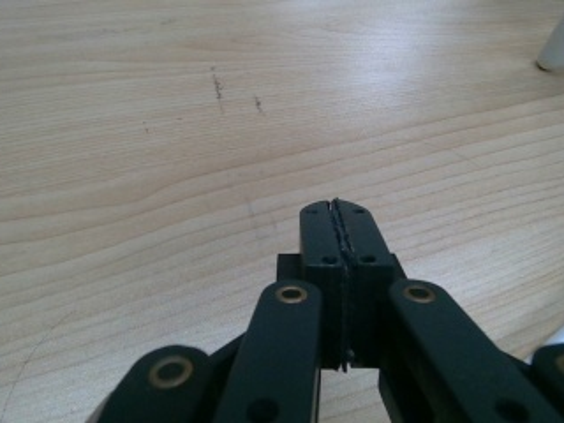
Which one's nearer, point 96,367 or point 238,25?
point 96,367
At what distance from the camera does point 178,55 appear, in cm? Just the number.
24.5
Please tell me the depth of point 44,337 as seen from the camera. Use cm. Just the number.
15.0
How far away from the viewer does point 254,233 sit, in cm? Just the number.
17.8
